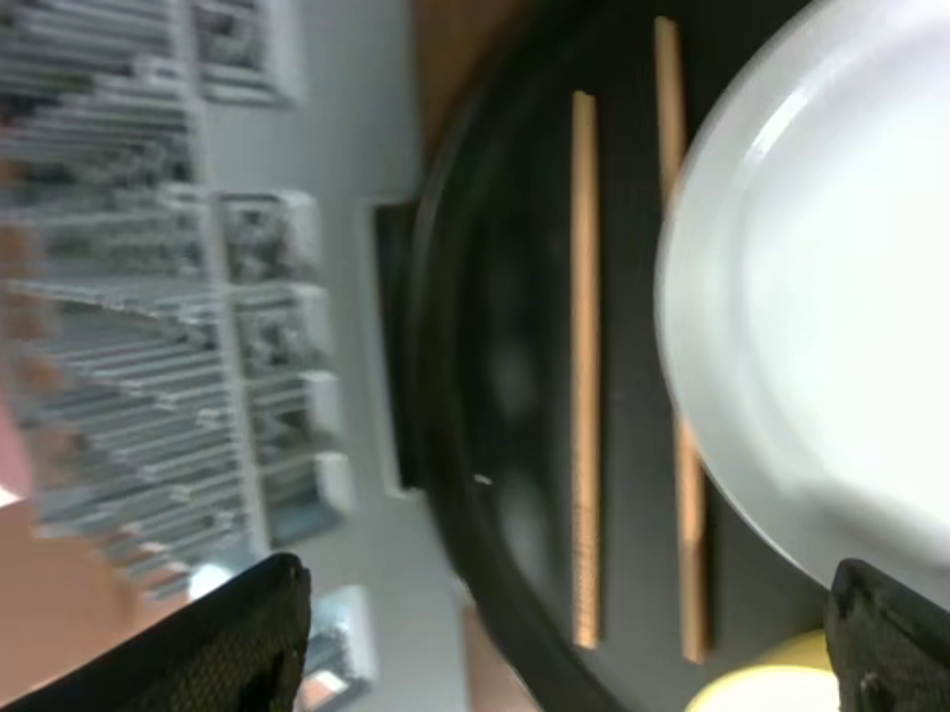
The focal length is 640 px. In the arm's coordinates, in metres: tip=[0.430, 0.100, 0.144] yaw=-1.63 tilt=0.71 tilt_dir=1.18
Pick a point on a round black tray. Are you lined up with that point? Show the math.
Round black tray: pixel (483, 378)
Where the gripper would land, going straight down: (849, 391)
Gap right in the image ≈ -0.167 m
Gap up in the image ≈ -0.023 m (measured in the arm's xy plane; from this camera angle, the point appears above the landing spot)
Image right, in the arm's axes = (cos(yaw), sin(yaw)) = (cos(-1.63), sin(-1.63)) = (-0.059, -0.998)
Image up, in the arm's axes = (-sin(yaw), cos(yaw)) = (0.998, -0.059)
Move = gap right × image right + gap up × image up = -0.167 × (-0.059, -0.998) + (-0.023) × (0.998, -0.059) = (-0.013, 0.168) m
New position = tip + move = (0.430, 0.100) + (-0.013, 0.168) = (0.417, 0.268) m
Length of the move = √((-0.013)² + 0.168²) = 0.169 m
Lined up (within 0.02 m)? 0.169 ≥ 0.02, so no
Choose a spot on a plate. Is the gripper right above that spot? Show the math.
Plate: pixel (933, 258)
Where the gripper would land, going straight down: (849, 391)
Gap right in the image ≈ 0.019 m
Gap up in the image ≈ 0.043 m
Image right, in the arm's axes = (cos(yaw), sin(yaw)) = (cos(-1.63), sin(-1.63)) = (-0.059, -0.998)
Image up, in the arm's axes = (-sin(yaw), cos(yaw)) = (0.998, -0.059)
Move = gap right × image right + gap up × image up = 0.019 × (-0.059, -0.998) + 0.043 × (0.998, -0.059) = (0.042, -0.021) m
New position = tip + move = (0.430, 0.100) + (0.042, -0.021) = (0.472, 0.079) m
Length of the move = √(0.042² + (-0.021)²) = 0.047 m
Lined up (within 0.02 m)? 0.047 ≥ 0.02, so no
